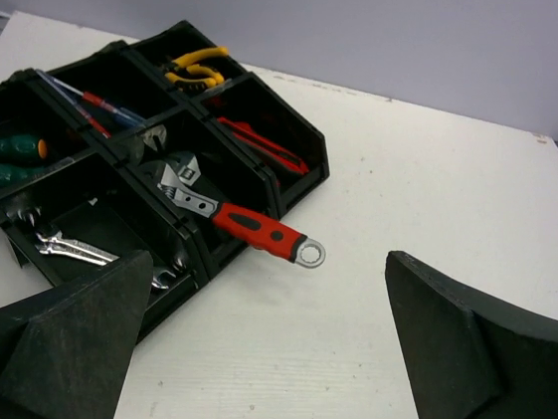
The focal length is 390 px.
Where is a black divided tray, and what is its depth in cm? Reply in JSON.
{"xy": [93, 191], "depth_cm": 42.9}
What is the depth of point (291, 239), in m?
0.401
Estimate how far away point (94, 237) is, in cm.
42.1
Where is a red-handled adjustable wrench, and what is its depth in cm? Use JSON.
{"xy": [262, 231], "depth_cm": 40.6}
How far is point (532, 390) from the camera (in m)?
0.063
